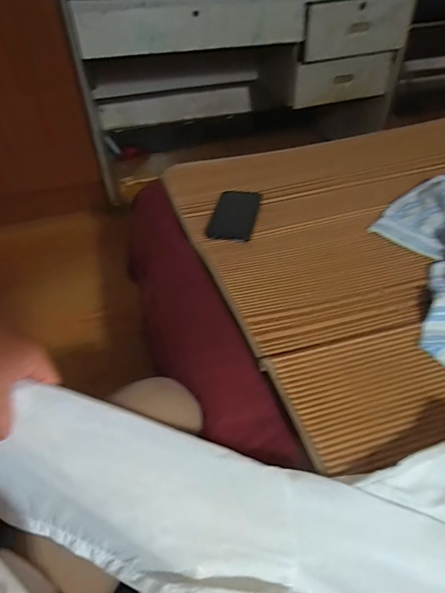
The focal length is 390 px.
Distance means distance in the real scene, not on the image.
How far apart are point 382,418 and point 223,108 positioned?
1.844 meters

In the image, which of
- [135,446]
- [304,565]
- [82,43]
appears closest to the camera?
[304,565]

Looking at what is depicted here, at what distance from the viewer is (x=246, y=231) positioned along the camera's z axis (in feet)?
2.231

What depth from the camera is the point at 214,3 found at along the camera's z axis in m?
1.161

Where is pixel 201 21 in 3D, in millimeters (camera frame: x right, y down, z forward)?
(-64, -826, 1158)

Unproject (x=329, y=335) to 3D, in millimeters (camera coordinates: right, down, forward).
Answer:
(143, 52, 512)

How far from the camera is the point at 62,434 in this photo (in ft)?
1.240

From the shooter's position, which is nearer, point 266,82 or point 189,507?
point 189,507

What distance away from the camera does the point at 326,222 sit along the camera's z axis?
69.8cm

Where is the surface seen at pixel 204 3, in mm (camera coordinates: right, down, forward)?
(-55, -879, 1158)

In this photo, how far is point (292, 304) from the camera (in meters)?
0.551

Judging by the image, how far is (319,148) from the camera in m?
0.884

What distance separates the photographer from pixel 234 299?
0.546 meters

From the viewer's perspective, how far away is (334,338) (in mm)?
507

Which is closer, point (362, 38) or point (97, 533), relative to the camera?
point (97, 533)

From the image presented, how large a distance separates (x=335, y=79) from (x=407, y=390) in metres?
1.318

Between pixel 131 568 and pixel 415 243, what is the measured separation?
607 millimetres

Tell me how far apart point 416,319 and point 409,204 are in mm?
287

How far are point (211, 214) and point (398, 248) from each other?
0.335 meters

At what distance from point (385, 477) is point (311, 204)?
529 mm

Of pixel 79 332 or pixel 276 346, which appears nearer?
pixel 276 346

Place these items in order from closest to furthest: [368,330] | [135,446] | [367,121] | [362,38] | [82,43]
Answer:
[135,446] → [368,330] → [82,43] → [362,38] → [367,121]

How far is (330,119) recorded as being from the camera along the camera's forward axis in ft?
5.297
